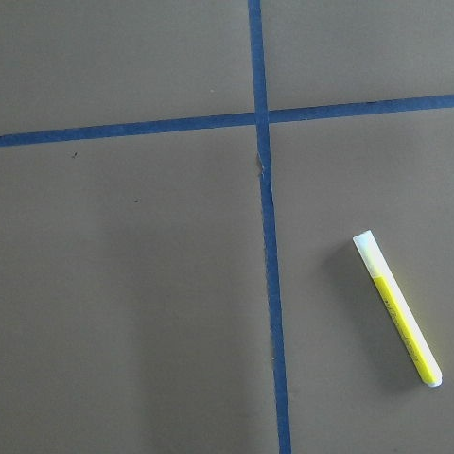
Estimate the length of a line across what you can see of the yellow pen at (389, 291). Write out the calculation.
True size ≈ 13.3 cm
Edges: (361, 233), (436, 386)
Size in pixels = √((436 - 361)² + (386 - 233)²) = 170 px
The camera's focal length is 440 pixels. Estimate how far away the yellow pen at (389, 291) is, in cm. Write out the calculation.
Depth = focal length · true size / size in pixels = 440 · 13.3 / 170 = 34.4 cm
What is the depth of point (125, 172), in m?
0.364
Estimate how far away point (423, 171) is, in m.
0.351
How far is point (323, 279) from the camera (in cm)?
35.7
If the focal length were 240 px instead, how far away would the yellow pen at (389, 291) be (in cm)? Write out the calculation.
Depth = focal length · true size / size in pixels = 240 · 13.3 / 170 = 18.8 cm
